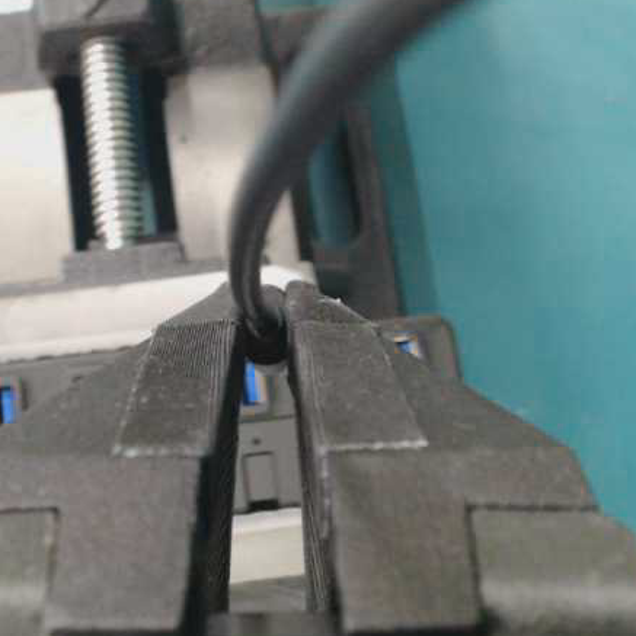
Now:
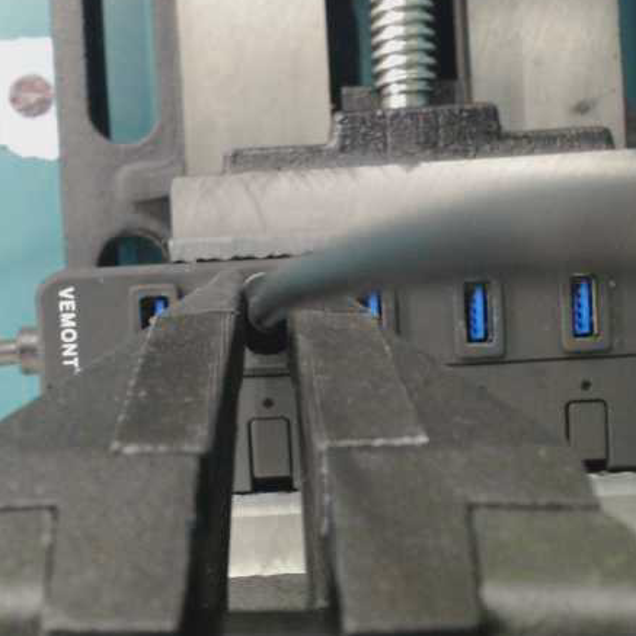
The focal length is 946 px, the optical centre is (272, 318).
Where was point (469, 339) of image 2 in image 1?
hidden
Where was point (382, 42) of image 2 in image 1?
[99, 203]
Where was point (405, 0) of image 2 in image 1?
[115, 172]
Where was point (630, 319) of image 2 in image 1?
[287, 389]
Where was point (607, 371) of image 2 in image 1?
[273, 430]
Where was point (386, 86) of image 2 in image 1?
[103, 234]
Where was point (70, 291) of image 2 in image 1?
out of view
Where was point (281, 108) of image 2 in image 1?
[35, 258]
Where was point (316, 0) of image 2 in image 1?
[59, 178]
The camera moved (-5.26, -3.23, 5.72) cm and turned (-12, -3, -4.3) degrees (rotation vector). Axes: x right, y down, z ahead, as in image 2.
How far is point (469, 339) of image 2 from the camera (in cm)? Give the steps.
Match in image 1: hidden, so can't triangulate
Depth by eye ≈ 18.4 cm
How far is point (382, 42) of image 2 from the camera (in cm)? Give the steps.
Match in image 1: (99, 203)
Lens distortion: small
Corrected for the turn = (99, 203) rotated by (12, 3, 4.3) degrees = (160, -16)
Disparity in x = 160 - 382 = -222 px
Pixels from centre = 160 - 272 = -112 px
Depth = (focal length · move right - pixels from centre · move ahead) / disparity = (946 · (-5.26) - (-112) · 5.72) / (-222) = (-4975.96 - (-640.64)) / (-222) = -4335.32 / (-222) = 19.5 cm
